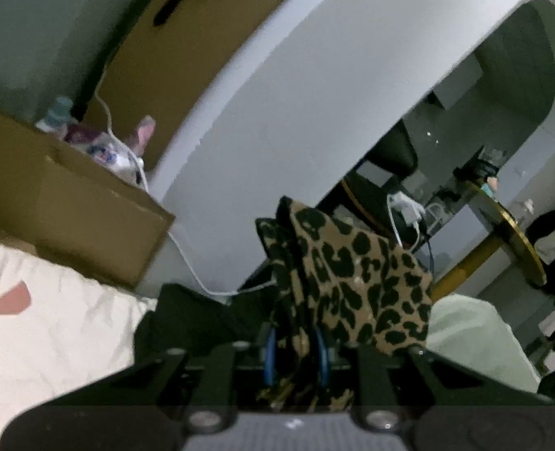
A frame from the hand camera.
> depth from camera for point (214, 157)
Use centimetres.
44.0
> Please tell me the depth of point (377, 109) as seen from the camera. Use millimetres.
456
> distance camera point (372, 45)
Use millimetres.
388
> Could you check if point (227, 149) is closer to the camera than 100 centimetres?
Yes.
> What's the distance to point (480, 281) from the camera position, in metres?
2.310
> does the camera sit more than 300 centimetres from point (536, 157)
No.
